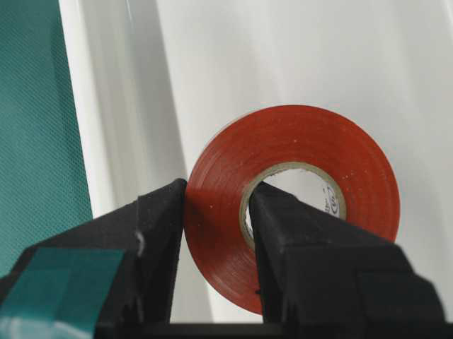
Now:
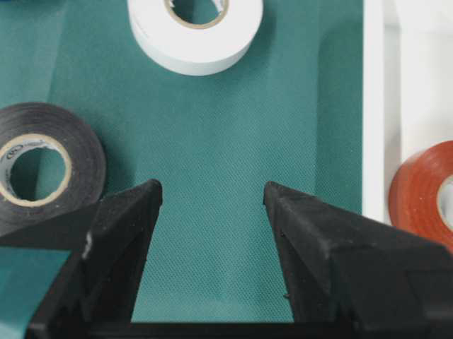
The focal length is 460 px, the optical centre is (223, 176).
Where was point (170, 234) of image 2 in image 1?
out of view
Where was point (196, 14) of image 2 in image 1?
out of view
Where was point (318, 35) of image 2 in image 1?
[46, 21]
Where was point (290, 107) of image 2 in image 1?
[27, 124]
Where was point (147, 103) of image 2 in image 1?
out of view
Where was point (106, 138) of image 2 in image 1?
out of view
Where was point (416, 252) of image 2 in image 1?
on the gripper
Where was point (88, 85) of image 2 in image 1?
out of view
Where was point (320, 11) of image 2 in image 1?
out of view
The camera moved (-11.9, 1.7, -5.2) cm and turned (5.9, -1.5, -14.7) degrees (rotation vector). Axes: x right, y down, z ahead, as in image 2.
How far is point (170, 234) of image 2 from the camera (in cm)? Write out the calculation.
Match in image 1: out of view, so can't triangulate
Estimated depth ≈ 24.8 cm
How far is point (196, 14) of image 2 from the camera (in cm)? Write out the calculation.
Match in image 1: out of view, so can't triangulate
Estimated depth ≈ 27.4 cm
